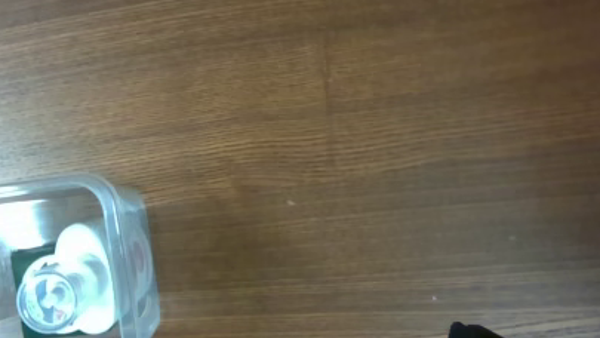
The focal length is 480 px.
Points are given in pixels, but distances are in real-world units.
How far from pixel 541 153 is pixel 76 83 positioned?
0.337 meters

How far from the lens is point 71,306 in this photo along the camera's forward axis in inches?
12.04

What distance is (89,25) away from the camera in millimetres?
343

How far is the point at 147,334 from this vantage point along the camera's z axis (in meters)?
0.340

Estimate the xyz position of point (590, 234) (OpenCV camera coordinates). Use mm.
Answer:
(195, 45, 358)

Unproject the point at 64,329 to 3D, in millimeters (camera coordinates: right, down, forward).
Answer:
(-166, 114, 318)

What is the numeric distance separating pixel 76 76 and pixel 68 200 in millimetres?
95

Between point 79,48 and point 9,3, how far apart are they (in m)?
0.067

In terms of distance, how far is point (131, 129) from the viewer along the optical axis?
0.344 metres

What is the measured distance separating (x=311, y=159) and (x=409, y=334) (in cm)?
14.1

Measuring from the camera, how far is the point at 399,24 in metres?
0.353

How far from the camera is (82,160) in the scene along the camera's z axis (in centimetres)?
34.2

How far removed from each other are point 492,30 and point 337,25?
0.107m

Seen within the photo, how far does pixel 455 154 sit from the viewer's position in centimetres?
35.4

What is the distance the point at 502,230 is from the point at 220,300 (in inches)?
8.04

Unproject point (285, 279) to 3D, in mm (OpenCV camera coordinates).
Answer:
(-12, 80, 349)

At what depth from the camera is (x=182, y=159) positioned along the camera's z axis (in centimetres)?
34.6

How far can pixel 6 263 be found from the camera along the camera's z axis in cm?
33.9
